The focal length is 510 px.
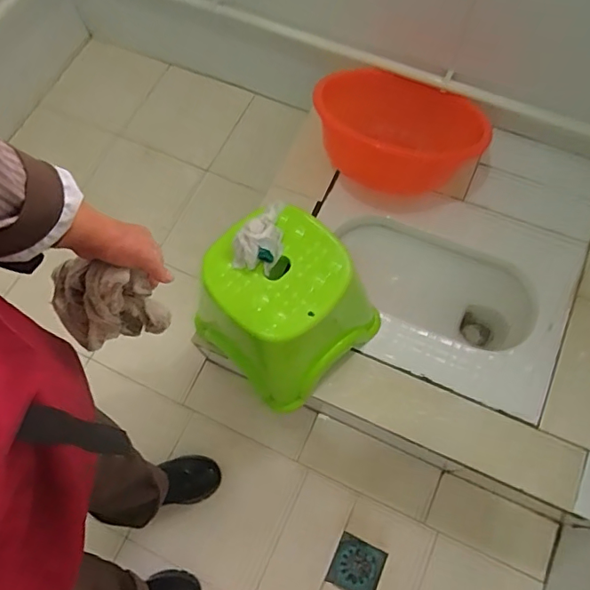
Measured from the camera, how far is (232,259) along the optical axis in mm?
839

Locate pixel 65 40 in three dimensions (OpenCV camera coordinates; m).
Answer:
(-0.745, -0.826, 1.649)

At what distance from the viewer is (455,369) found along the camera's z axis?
3.455 ft

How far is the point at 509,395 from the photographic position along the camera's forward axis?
102.4 centimetres

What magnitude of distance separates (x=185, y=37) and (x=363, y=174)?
783mm

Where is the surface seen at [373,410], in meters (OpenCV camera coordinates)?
(0.158, 0.233, 1.021)

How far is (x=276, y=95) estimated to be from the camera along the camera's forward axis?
1.542 meters

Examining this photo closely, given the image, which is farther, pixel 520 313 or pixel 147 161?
pixel 147 161

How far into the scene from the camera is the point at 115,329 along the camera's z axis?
2.057 feet

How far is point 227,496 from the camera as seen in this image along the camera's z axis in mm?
1165

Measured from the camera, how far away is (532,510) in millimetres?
1105

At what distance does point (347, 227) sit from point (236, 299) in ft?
1.723

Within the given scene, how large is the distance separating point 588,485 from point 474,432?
0.218 m

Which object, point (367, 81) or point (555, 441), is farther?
point (367, 81)

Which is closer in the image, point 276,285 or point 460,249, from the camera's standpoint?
point 276,285

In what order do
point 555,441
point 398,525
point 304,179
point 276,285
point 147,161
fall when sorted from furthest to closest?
point 304,179 → point 147,161 → point 398,525 → point 555,441 → point 276,285

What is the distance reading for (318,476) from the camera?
1.169m

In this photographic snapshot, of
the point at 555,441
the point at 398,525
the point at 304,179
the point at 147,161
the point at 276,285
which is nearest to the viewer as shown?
the point at 276,285

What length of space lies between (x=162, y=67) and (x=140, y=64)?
0.074 m

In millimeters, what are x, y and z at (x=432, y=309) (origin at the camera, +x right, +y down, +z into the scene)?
(348, 37, 1287)

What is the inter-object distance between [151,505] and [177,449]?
0.193 meters

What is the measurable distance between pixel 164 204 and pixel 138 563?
93.1 centimetres

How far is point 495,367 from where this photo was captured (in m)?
1.059
